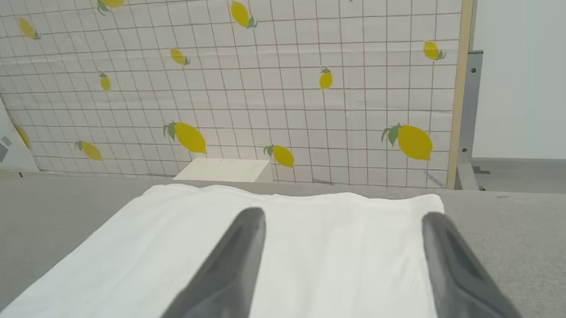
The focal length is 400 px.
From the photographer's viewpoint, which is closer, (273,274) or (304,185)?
(273,274)

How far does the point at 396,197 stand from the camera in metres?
0.433

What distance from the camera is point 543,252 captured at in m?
0.322

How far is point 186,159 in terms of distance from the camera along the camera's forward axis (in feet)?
3.733

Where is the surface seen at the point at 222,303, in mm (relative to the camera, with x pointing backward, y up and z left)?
(-77, -28, 11)

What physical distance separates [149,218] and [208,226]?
0.074 meters

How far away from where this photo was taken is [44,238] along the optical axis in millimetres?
454

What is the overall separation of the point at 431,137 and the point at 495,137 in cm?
22.5

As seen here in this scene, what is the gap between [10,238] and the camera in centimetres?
46.6

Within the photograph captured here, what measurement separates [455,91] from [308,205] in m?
0.554

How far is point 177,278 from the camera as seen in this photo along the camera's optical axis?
35.2 centimetres

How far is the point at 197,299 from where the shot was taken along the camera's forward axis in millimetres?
76

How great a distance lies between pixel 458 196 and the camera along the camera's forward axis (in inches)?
16.69

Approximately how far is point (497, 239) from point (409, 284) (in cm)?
10.8

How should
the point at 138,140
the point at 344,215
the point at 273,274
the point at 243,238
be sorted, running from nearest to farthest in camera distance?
the point at 243,238 < the point at 273,274 < the point at 344,215 < the point at 138,140

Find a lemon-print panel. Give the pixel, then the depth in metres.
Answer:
[215, 56], 0.968 metres

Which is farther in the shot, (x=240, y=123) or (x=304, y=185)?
(x=240, y=123)

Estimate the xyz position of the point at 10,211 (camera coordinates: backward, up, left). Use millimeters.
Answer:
(-530, -67, 338)
